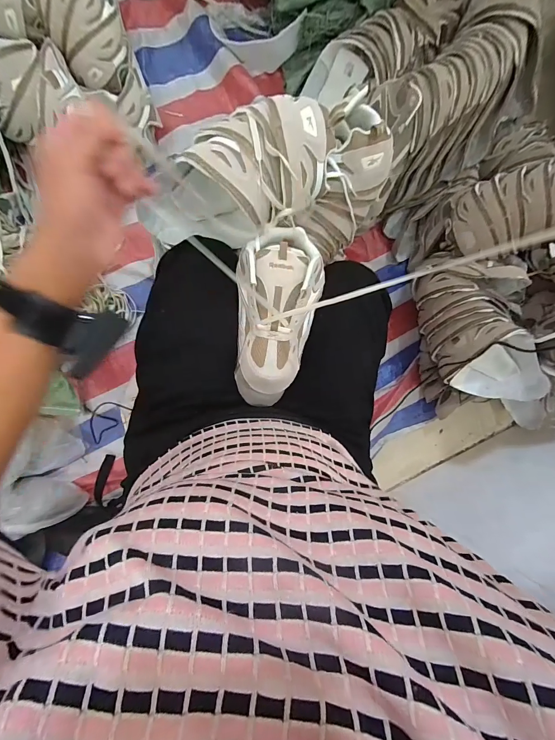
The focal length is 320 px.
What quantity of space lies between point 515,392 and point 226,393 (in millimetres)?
714

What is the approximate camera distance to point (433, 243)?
2.716ft

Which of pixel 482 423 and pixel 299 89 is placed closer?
pixel 299 89

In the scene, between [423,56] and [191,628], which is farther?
[423,56]

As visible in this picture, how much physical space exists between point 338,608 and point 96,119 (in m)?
0.366

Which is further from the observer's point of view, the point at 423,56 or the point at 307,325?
the point at 423,56

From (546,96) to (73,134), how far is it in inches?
55.73

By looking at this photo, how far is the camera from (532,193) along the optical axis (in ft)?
2.192

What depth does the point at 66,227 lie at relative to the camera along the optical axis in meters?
0.253

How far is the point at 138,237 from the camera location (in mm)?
781

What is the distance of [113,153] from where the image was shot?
26.9 cm

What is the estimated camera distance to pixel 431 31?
26.69 inches

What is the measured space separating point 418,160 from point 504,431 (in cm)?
77.4

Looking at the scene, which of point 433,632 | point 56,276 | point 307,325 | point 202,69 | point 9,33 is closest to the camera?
point 433,632

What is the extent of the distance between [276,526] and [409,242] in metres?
0.939

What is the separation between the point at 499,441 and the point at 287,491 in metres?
0.972

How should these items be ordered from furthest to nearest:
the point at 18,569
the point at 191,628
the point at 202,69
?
the point at 202,69 → the point at 18,569 → the point at 191,628

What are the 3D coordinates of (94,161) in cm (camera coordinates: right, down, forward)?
(-14.3, -16.0, 25.9)

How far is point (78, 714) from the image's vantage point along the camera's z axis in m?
0.115

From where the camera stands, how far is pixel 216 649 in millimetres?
129

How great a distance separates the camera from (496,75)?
641 millimetres

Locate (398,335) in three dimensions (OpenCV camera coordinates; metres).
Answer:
(0.339, -0.090, 0.928)

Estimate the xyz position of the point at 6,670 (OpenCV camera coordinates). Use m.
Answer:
(-0.124, 0.139, 0.134)
